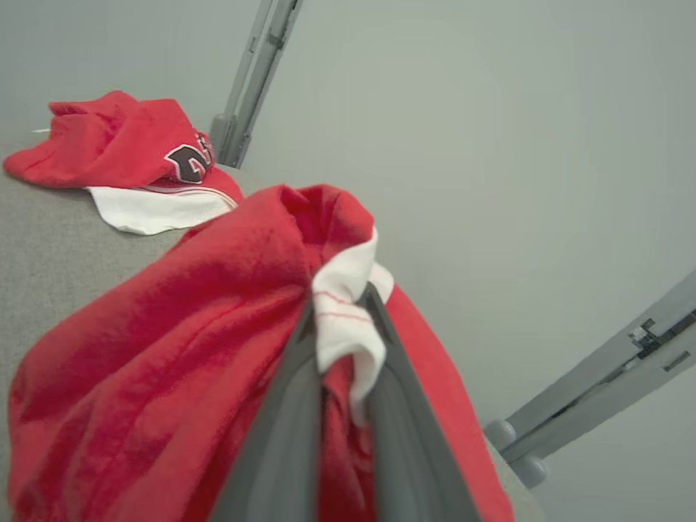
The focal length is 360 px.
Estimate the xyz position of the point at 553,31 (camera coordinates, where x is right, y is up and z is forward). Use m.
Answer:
(0.289, 0.323, 0.506)

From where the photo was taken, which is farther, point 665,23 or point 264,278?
point 665,23

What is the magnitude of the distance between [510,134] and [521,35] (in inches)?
5.60

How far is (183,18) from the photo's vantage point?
28.76 inches

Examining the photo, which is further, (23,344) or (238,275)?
(23,344)

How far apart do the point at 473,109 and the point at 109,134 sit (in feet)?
1.723

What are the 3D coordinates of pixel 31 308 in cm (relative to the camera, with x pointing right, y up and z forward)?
(-20.0, -3.0, 21.4)

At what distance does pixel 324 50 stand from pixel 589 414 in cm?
84.6

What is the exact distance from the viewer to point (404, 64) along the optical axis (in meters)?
0.668

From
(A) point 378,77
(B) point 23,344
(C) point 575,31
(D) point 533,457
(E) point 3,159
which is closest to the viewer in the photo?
(B) point 23,344

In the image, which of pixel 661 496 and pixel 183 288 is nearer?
pixel 183 288

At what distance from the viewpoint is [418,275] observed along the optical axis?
0.683 m

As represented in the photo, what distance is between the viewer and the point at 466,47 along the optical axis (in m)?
0.589

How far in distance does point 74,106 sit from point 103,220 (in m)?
0.136

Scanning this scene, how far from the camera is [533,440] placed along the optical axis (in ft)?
1.866

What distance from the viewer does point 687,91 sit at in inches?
16.76

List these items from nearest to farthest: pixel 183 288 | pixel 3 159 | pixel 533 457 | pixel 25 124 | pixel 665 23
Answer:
pixel 183 288
pixel 3 159
pixel 25 124
pixel 665 23
pixel 533 457

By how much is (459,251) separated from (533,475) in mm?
369

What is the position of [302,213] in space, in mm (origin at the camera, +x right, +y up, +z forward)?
(-14, 15, 113)

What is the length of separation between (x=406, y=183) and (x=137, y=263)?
0.516 meters

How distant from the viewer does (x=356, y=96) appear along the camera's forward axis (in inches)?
29.60

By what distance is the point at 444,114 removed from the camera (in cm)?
62.8

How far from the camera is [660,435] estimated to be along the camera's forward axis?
0.467 metres
